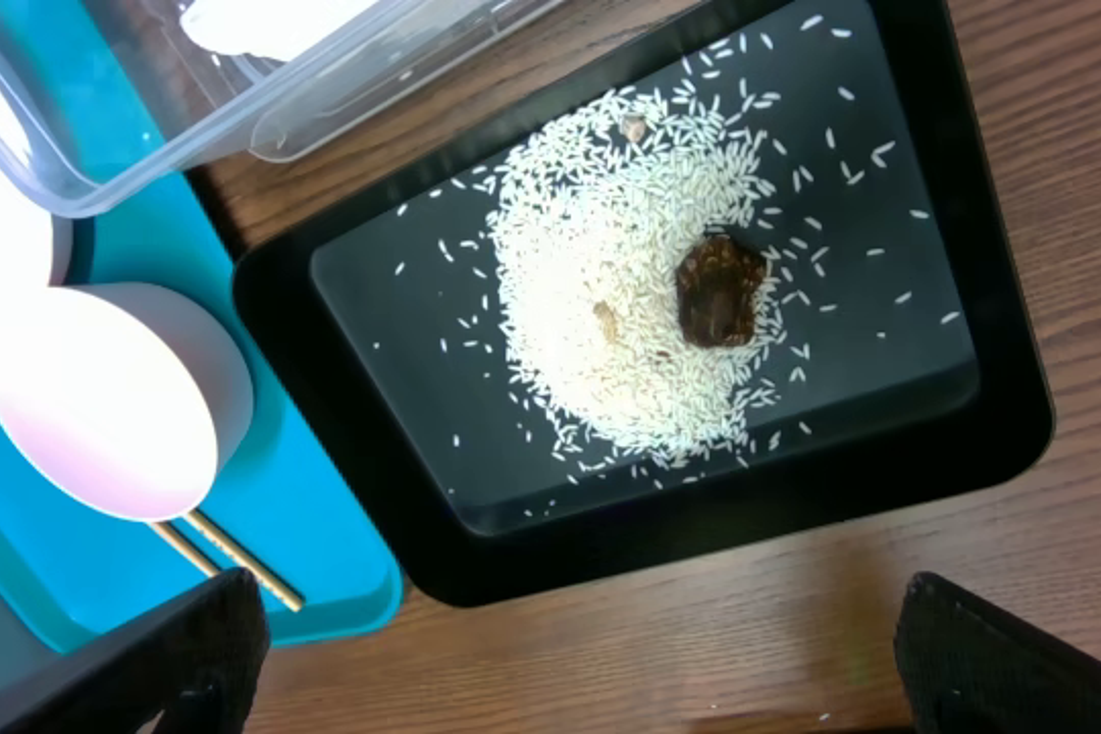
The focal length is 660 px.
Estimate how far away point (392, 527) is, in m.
0.31
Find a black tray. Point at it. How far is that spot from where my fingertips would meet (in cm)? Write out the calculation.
Where the fingertips would meet: at (575, 607), depth: about 9.5 cm
Black tray: at (920, 404), depth: about 26.6 cm
Ahead = object depth - fingertip depth = 26.6 - 9.5 = 17.1 cm
Right of the fingertips: about 13.9 cm
Down from the fingertips: about -1.8 cm
Distance = sqrt(ahead^2 + right^2 + down^2) = sqrt(17.1^2 + 13.9^2 + (-1.8)^2) = 22.1 cm
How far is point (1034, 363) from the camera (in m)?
0.21
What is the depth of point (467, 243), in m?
0.28
